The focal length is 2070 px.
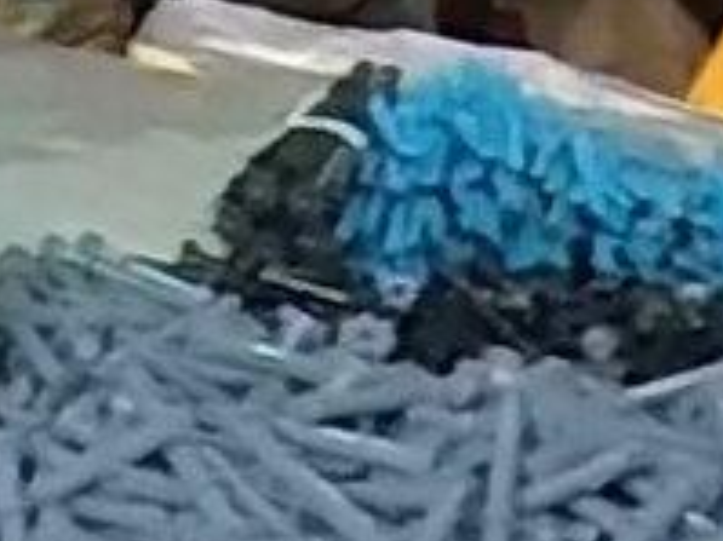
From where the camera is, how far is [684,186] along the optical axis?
1.229m

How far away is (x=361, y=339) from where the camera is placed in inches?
32.55

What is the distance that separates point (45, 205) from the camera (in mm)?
1157

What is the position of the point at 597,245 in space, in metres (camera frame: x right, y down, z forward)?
(0.121, -0.013, 1.083)

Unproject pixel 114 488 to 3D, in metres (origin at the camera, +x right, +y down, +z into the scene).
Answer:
(-0.088, 0.078, 0.736)

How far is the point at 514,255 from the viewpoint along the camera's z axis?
3.493 ft

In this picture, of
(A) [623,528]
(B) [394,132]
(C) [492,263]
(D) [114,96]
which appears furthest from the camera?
(D) [114,96]

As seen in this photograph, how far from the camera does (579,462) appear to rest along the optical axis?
72.9cm

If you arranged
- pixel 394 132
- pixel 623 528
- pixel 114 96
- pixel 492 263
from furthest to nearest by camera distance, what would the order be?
pixel 114 96 → pixel 394 132 → pixel 492 263 → pixel 623 528

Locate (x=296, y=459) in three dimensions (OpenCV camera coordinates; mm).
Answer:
(-23, 67, 743)

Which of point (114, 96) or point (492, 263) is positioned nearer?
point (492, 263)

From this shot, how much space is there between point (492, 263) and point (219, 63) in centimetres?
47.7

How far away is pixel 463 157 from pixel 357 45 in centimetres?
33.7

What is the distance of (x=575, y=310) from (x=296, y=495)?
286mm

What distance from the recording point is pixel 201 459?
0.734 m

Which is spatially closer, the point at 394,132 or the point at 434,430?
the point at 434,430

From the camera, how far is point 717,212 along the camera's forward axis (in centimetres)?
119.7

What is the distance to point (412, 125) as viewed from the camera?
4.030 feet

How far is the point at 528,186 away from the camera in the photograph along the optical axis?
1134 mm

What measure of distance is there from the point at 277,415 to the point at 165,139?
0.539 m

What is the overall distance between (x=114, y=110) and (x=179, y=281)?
33.4 cm

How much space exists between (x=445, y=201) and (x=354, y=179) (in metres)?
0.054
